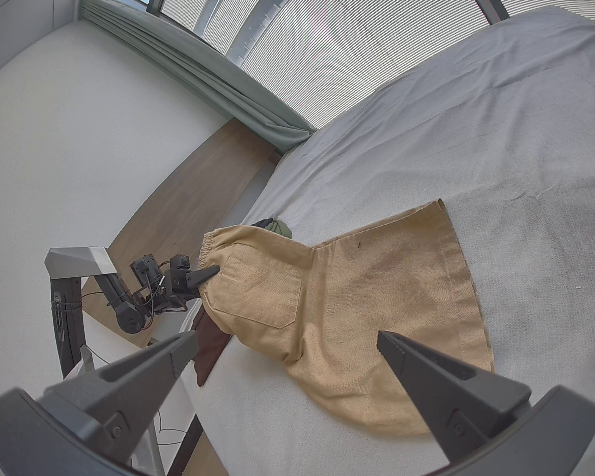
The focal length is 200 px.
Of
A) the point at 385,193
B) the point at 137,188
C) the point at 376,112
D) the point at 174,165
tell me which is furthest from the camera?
the point at 174,165

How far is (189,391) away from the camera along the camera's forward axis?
1.362 ft

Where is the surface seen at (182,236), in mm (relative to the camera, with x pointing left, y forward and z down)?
(582, 905, -7)

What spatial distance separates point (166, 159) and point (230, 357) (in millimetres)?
1101

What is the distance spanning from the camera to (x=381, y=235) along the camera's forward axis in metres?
0.275

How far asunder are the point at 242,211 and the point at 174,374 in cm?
113.8

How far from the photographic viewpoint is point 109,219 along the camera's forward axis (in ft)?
2.327

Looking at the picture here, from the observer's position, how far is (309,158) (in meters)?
0.860

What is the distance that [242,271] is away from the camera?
302 millimetres

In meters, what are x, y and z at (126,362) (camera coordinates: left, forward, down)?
(0.056, 0.045, 0.042)

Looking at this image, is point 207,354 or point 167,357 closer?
point 167,357

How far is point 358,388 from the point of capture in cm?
18.1

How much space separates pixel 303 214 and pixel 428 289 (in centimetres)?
40.3

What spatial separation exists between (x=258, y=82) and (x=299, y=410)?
1.438 m

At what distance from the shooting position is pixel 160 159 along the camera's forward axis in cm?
92.3

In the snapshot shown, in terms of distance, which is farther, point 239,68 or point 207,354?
point 239,68

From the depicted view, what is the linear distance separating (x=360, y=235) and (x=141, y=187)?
3.593 ft

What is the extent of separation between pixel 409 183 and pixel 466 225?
143 millimetres

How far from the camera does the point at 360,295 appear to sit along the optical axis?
255 millimetres

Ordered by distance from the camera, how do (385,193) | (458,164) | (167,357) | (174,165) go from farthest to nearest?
(174,165) → (385,193) → (458,164) → (167,357)

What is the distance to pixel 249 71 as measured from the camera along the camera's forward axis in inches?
39.05

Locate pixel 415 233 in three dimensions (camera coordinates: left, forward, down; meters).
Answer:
(-0.155, 0.237, -0.006)

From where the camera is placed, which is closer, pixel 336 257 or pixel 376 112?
pixel 336 257
